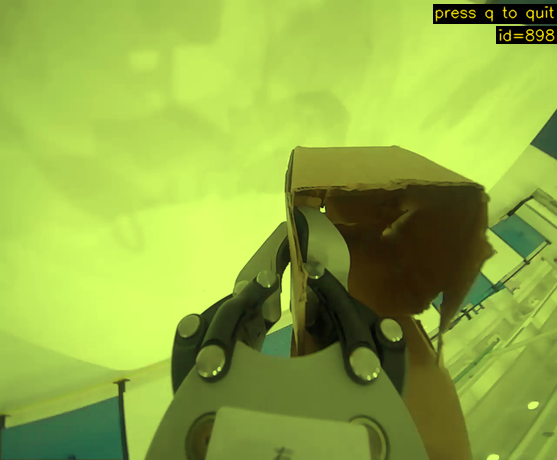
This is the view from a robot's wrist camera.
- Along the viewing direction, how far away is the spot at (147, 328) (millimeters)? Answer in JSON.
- {"estimate_mm": 319}
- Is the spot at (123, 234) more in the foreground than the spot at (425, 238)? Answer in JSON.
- {"estimate": false}
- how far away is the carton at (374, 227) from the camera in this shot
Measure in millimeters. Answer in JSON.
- {"estimate_mm": 175}
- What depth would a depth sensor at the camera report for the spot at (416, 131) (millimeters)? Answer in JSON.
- {"estimate_mm": 247}
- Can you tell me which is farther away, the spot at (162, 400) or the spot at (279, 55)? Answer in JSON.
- {"estimate": "spot at (162, 400)"}
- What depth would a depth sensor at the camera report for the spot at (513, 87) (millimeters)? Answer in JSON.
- {"estimate_mm": 257}
